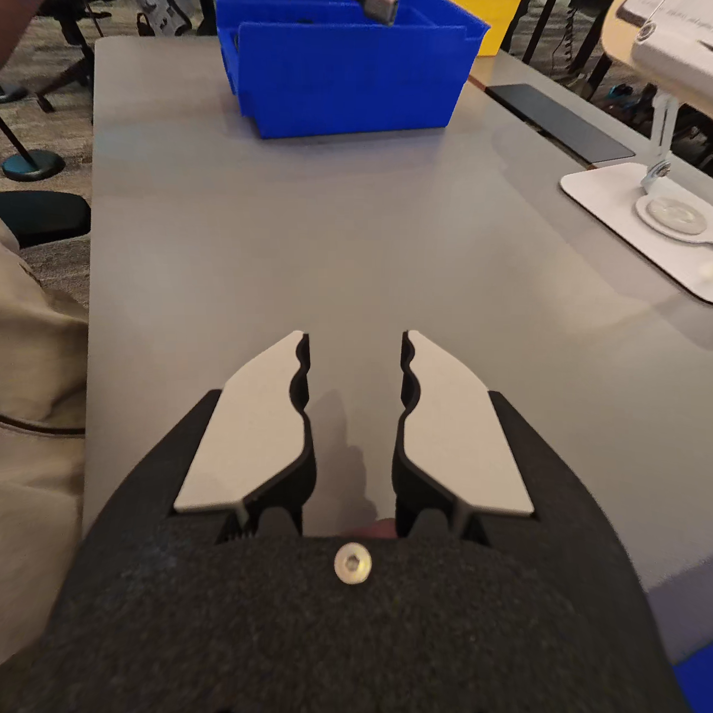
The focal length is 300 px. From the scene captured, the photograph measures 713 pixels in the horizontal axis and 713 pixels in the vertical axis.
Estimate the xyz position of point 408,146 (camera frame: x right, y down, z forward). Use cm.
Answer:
(6.9, -27.9, 39.6)

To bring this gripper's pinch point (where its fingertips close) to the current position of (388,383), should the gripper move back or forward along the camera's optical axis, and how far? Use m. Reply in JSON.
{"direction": "forward", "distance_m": 0.073}

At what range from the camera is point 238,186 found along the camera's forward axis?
1.049ft

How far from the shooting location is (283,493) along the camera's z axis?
68 millimetres

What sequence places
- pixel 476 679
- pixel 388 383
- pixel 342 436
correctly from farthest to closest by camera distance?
pixel 388 383, pixel 342 436, pixel 476 679

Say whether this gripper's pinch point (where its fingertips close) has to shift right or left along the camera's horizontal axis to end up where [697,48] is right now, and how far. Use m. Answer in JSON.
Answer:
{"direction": "right", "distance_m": 0.263}

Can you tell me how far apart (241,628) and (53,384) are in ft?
0.83

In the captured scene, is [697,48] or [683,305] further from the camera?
[683,305]

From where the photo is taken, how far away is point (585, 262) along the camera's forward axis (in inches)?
11.94

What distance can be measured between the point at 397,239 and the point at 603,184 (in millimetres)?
300

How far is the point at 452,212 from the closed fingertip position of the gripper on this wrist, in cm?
26.1

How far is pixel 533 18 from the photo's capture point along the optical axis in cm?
315.8

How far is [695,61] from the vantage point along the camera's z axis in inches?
9.02

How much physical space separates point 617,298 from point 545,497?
0.31 m

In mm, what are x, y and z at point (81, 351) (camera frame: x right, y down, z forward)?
(-213, -4, 232)

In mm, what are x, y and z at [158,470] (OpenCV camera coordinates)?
(-45, 26, 68)

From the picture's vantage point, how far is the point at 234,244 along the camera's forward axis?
10.80 inches

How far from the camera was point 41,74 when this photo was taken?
6.398ft

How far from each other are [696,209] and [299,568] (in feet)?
1.85

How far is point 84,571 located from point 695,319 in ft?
1.41

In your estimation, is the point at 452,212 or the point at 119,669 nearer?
the point at 119,669

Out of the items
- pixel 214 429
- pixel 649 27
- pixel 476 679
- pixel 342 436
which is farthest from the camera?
pixel 649 27

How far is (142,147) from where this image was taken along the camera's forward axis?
1.121ft

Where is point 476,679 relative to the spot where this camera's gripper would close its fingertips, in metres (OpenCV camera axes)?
(0.016, 0.051, -0.105)

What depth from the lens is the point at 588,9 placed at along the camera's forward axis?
2800 mm

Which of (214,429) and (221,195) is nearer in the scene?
(214,429)

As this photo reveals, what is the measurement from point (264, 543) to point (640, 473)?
25.3 centimetres
